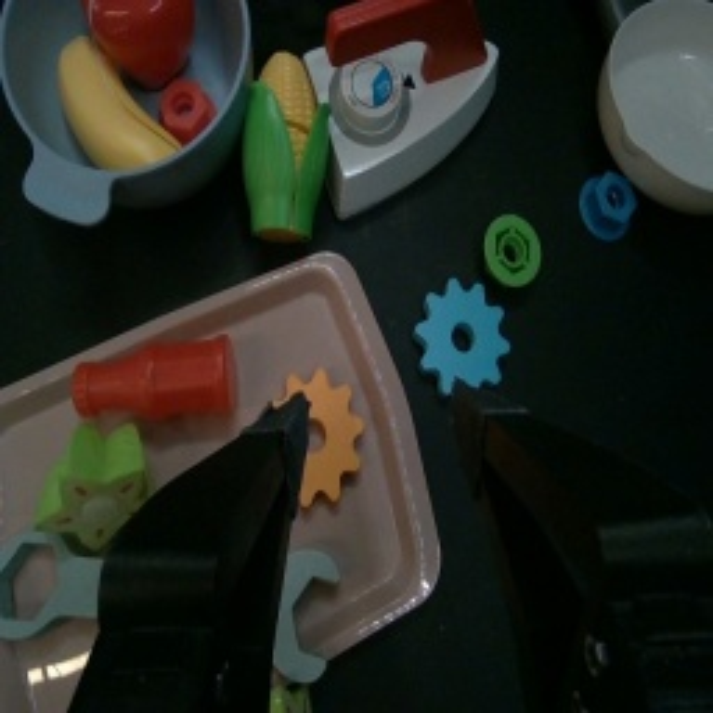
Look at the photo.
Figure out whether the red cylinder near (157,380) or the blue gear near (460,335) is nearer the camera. the red cylinder
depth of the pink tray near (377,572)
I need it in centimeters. 22.3 centimeters
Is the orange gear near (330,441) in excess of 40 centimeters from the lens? no
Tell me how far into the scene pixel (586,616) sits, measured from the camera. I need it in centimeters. 7.5 centimeters
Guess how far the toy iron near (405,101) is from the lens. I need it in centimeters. 25.1 centimeters
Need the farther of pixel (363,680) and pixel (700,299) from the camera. pixel (700,299)
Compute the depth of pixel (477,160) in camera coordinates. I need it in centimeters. 27.7 centimeters
